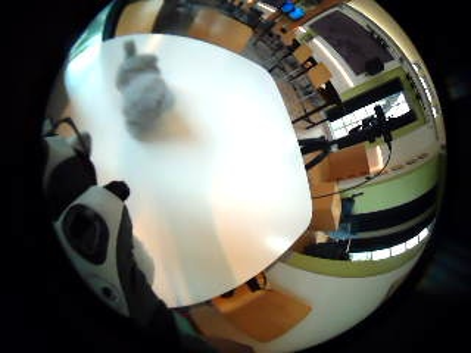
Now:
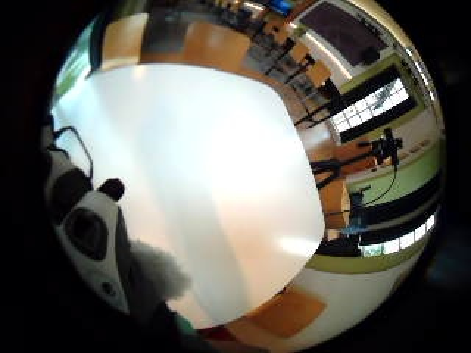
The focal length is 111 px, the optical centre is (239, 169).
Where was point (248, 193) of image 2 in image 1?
[223, 136]
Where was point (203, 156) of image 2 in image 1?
[188, 100]
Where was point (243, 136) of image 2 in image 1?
[226, 95]
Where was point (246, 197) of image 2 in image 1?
[221, 139]
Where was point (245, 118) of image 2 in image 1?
[230, 85]
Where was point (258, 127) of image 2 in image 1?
[242, 94]
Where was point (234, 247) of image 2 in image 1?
[202, 184]
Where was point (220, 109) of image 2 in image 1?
[209, 75]
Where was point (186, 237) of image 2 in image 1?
[154, 157]
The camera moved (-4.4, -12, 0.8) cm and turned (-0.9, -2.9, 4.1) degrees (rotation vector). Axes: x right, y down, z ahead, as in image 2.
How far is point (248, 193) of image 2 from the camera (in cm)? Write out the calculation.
Match in image 1: (223, 136)
Lens distortion: small
Corrected for the turn = (223, 136) rotated by (0.9, 2.9, -4.1) degrees = (226, 135)
Disparity in y = 135 - 193 = -58 px
Pixels from centre = 135 - 169 = -34 px
Depth = (focal length * move down - pixels from centre * move ahead) / disparity = (111 * (-12) - (-34) * 0.8) / (-58) = (-1332 - (-27.2)) / (-58) = -1304.8 / (-58) = 22.5 cm
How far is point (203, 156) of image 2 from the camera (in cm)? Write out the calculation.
Match in image 1: (188, 100)
Lens distortion: too large to triangulate
Depth by eye: about 19.3 cm
